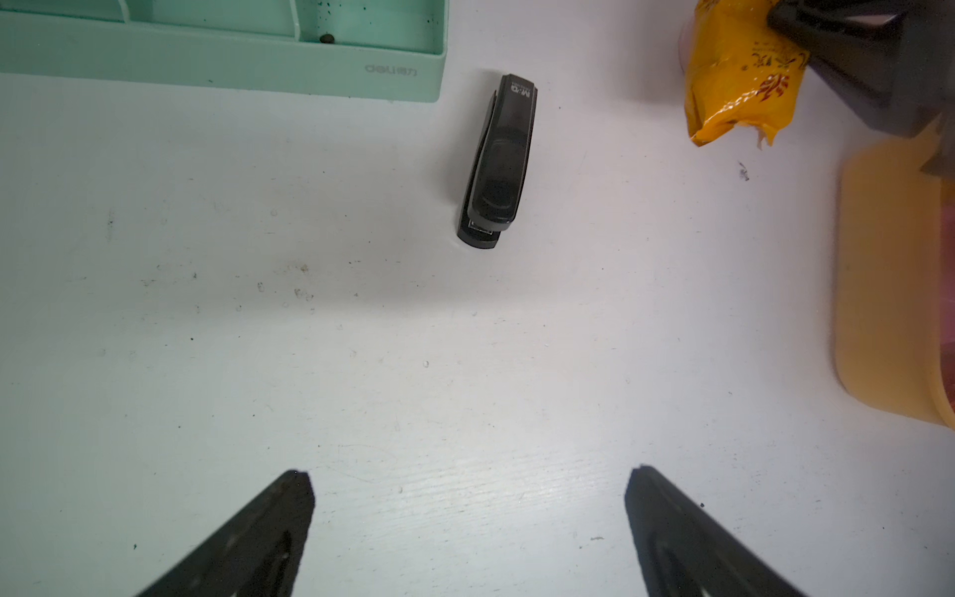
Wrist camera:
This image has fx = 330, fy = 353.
Checking: how far is the yellow tea bag from my camera right now?
175mm
What distance is the stapler from the camera at?
203mm
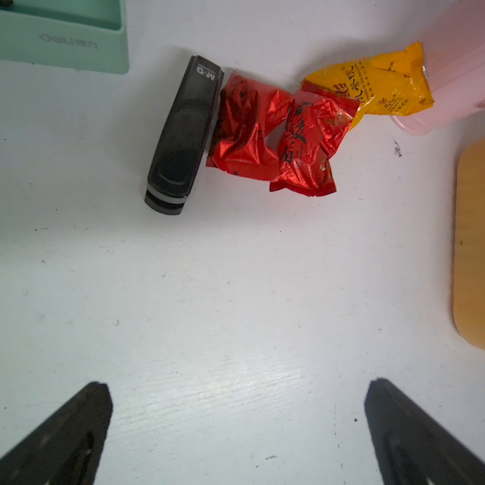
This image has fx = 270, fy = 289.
Checking: how far is the black stapler from my camera right now?
178mm
